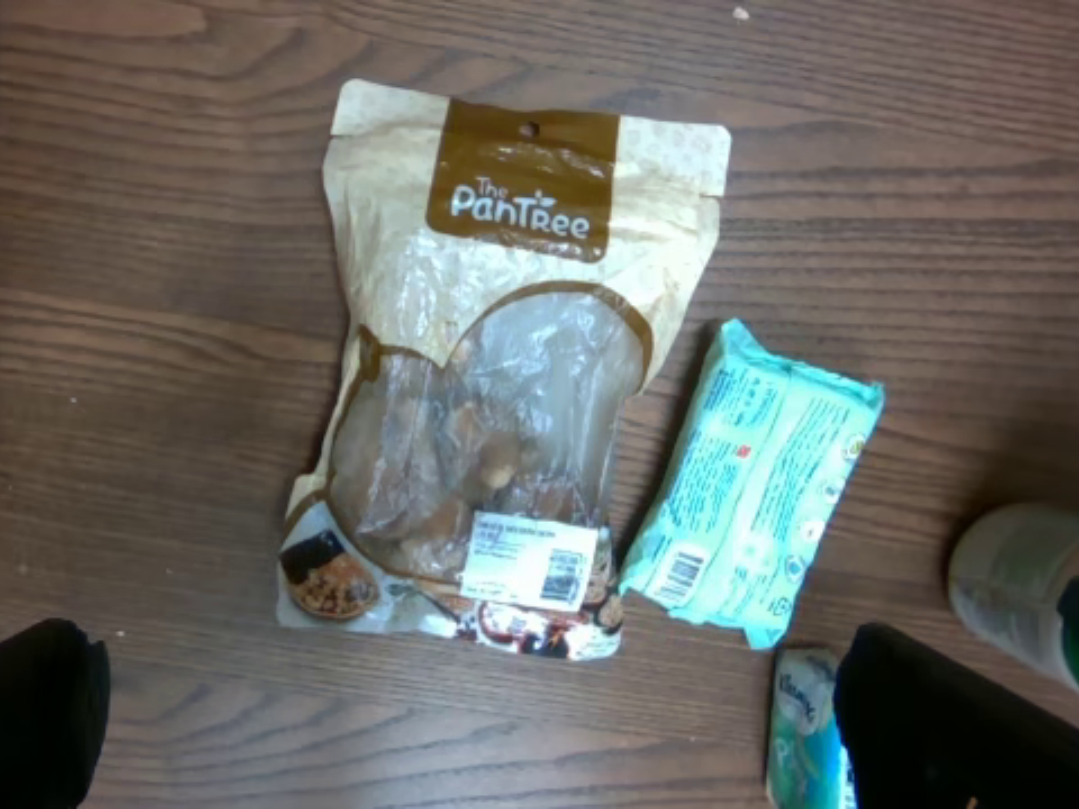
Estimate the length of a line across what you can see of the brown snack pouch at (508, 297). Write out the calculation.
True size ≈ 21.4 cm
Endpoints: (465, 636), (532, 112)
Apparent size = sqrt((532 - 465)^2 + (636 - 112)^2) = 528 px
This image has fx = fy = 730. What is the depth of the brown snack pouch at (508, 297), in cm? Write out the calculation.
Depth = focal length * true size / apparent size = 730 * 21.4 / 528 = 29.6 cm
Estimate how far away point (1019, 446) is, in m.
0.326
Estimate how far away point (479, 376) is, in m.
0.282
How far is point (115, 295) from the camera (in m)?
0.304
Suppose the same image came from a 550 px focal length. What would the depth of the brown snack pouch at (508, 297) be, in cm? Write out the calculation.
Depth = focal length * true size / apparent size = 550 * 21.4 / 528 = 22.3 cm
